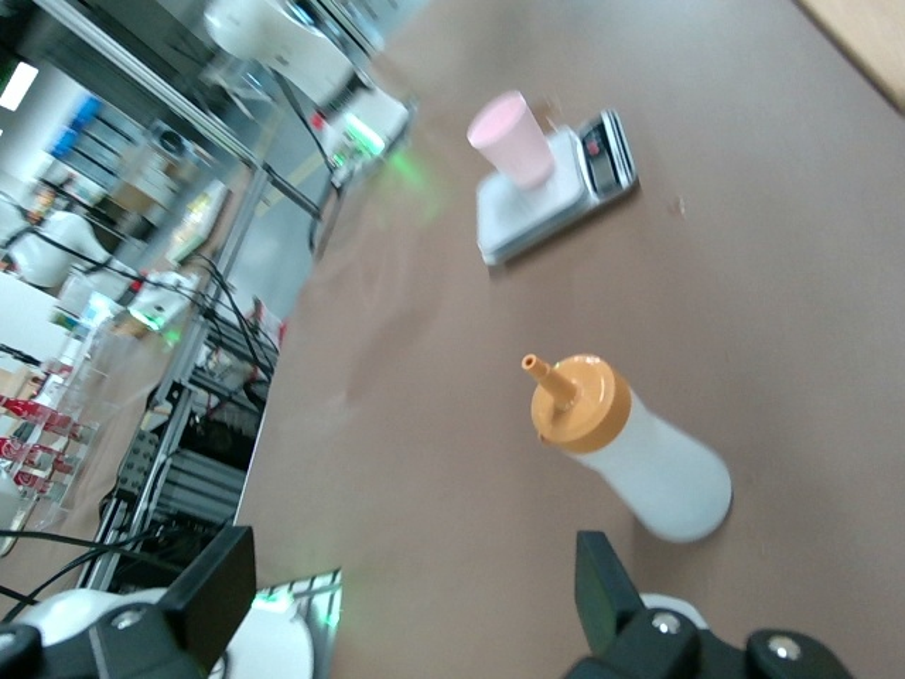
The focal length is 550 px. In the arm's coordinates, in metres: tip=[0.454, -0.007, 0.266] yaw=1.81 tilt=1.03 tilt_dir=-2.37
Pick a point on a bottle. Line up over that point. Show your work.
Bottle: pixel (629, 447)
Spot straight below the gripper: (734, 666)
Offset right in the image ≈ 0.015 m (measured parallel to the ground, though from here the point appears left of the landing spot)
Offset up in the image ≈ 0.090 m
Image right, in the arm's axes = (cos(yaw), sin(yaw)) = (cos(1.81), sin(1.81)) = (-0.237, 0.972)
Image up, in the arm's axes = (-sin(yaw), cos(yaw)) = (-0.972, -0.237)
Move = offset right · image right + offset up · image up = 0.015 · (-0.237, 0.972) + 0.090 · (-0.972, -0.237) = (-0.091, -0.007) m
New position = tip + move = (0.454, -0.007) + (-0.091, -0.007) = (0.363, -0.014) m
Distance to move = √((-0.091)² + (-0.007)²) = 0.091 m
Lined up to begin with (within 0.02 m)? 0.091 ≥ 0.02, so no
